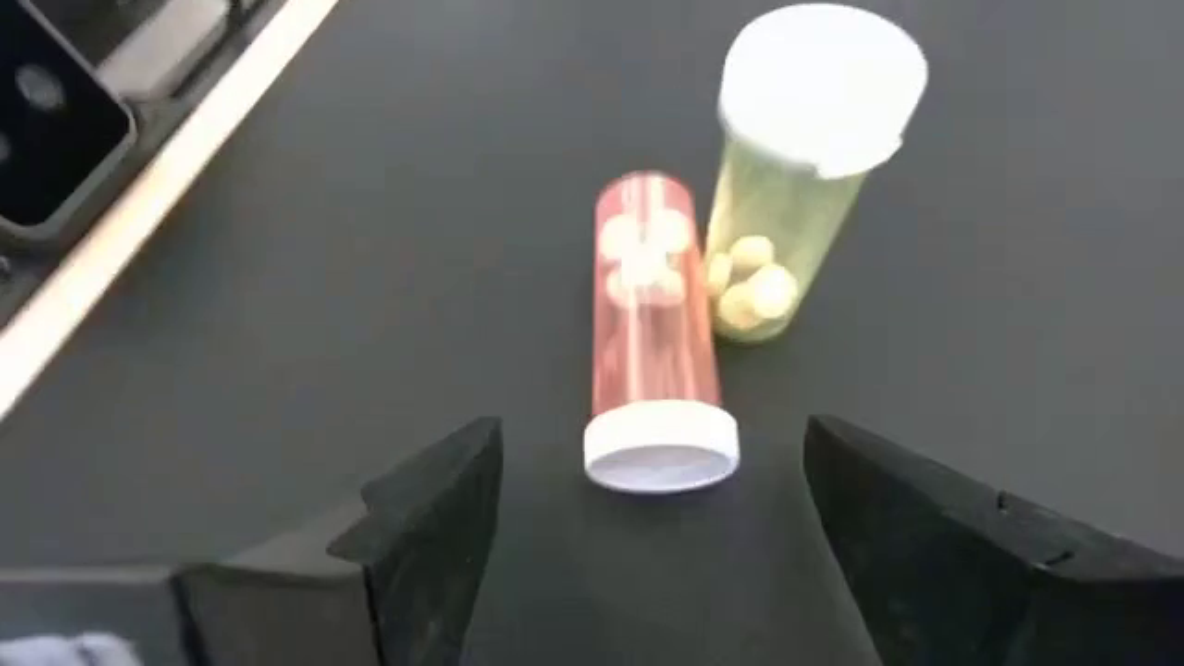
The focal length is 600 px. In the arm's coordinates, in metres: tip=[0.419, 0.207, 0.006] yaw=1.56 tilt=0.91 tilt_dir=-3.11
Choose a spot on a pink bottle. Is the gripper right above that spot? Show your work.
Pink bottle: at (652, 332)
Spot straight below the gripper: (652, 438)
Gap right in the image ~ 0.001 m
Gap up in the image ~ 0.016 m
Image right, in the arm's axes = (cos(yaw), sin(yaw)) = (cos(1.56), sin(1.56)) = (0.011, 1.000)
Image up, in the arm's axes = (-sin(yaw), cos(yaw)) = (-1.000, 0.011)
Move = gap right * image right + gap up * image up = 0.001 * (0.011, 1.000) + 0.016 * (-1.000, 0.011) = (-0.016, 0.001) m
New position = tip + move = (0.419, 0.207) + (-0.016, 0.001) = (0.403, 0.208) m
Length of the move = sqrt((-0.016)**2 + 0.001**2) = 0.016 m
Lined up (within 0.02 m)? 0.016 < 0.02, so yes
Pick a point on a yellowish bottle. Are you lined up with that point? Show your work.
Yellowish bottle: at (798, 171)
Spot straight below the gripper: (652, 438)
Gap right in the image ~ 0.021 m
Gap up in the image ~ 0.023 m
Image right, in the arm's axes = (cos(yaw), sin(yaw)) = (cos(1.56), sin(1.56)) = (0.011, 1.000)
Image up, in the arm's axes = (-sin(yaw), cos(yaw)) = (-1.000, 0.011)
Move = gap right * image right + gap up * image up = 0.021 * (0.011, 1.000) + 0.023 * (-1.000, 0.011) = (-0.023, 0.021) m
New position = tip + move = (0.419, 0.207) + (-0.023, 0.021) = (0.396, 0.228) m
Length of the move = sqrt((-0.023)**2 + 0.021**2) = 0.031 m
Lined up (within 0.02 m)? 0.031 >= 0.02, so no
